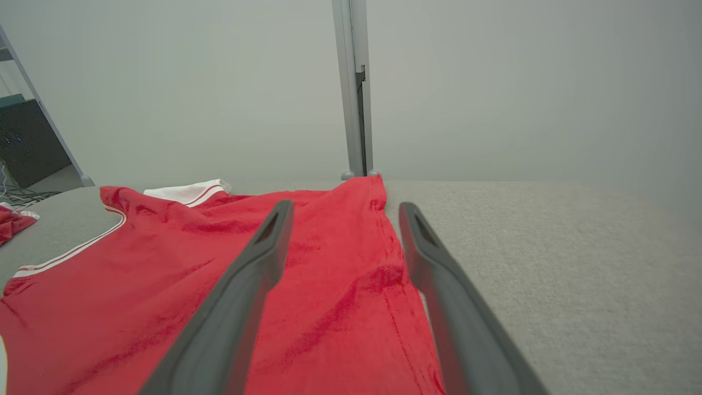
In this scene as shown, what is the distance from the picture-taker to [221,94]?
676 mm

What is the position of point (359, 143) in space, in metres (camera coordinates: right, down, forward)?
(0.029, -0.133, 0.684)

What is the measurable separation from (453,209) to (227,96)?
622 mm

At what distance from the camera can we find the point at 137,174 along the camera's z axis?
883 mm

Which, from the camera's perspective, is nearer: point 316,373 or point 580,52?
point 316,373

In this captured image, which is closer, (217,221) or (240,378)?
(240,378)

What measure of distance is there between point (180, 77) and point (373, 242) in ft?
2.304

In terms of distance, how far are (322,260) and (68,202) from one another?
1.739 ft

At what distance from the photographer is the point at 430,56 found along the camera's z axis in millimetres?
545

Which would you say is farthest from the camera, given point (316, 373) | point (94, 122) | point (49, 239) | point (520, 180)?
point (94, 122)

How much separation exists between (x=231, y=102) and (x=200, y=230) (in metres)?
0.481

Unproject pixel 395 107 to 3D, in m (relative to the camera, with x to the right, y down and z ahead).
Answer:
(0.108, -0.202, 0.614)

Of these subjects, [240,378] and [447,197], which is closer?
[240,378]

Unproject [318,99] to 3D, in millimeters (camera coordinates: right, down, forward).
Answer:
(-70, -230, 637)

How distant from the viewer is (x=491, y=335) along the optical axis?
6.1 cm

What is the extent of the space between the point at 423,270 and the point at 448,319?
0.017 metres

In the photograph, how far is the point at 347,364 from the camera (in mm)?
176

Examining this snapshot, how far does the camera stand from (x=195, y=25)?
0.599 meters

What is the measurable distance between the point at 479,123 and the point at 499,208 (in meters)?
0.343

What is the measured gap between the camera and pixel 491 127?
594 millimetres

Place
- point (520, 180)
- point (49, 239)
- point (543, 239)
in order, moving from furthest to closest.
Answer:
point (520, 180)
point (49, 239)
point (543, 239)

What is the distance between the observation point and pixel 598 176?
1.961 feet

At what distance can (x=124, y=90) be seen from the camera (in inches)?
28.44
